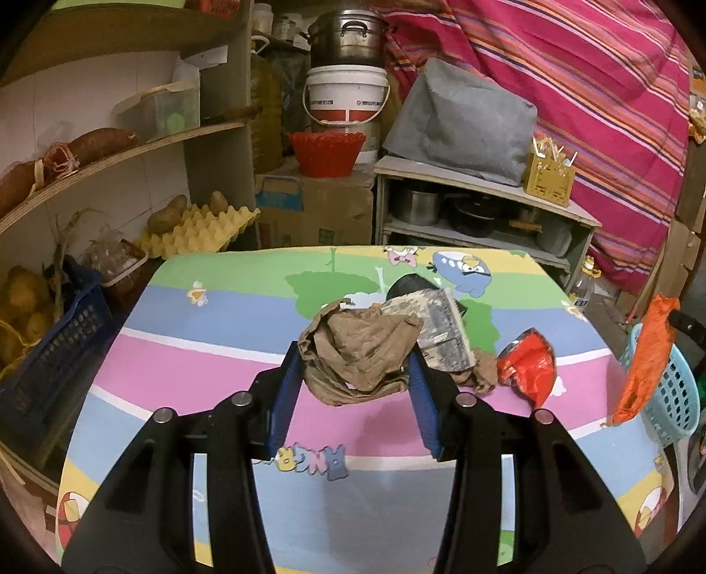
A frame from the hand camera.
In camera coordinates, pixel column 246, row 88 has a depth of 0.55 m.
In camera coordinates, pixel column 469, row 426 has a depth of 0.06 m.
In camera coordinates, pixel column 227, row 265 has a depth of 0.41 m.
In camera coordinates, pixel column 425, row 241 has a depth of 0.90 m.
